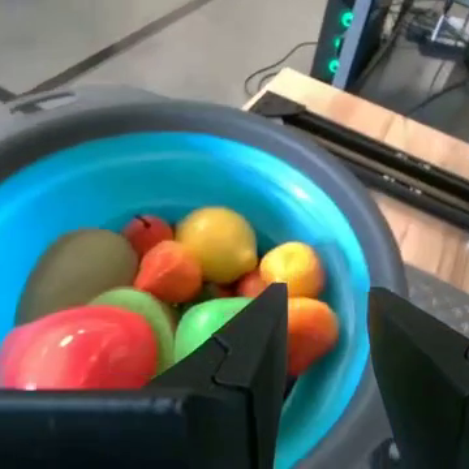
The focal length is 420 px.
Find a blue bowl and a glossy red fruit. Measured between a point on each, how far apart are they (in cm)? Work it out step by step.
Blue bowl: at (108, 175), depth: about 22.9 cm
Glossy red fruit: at (85, 349), depth: about 14.1 cm
Offset in the image plane: about 7.8 cm
Depth offset = 22.9 - 14.1 = 8.8 cm
Straight-line distance = sqrt(offset in the image plane^2 + depth offset^2) = sqrt(7.8^2 + 8.8^2) = 11.8 cm
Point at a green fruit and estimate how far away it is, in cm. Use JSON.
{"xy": [210, 314], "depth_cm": 16.5}
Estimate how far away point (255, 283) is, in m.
0.22
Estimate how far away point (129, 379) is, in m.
0.14
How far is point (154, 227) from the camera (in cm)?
22.8
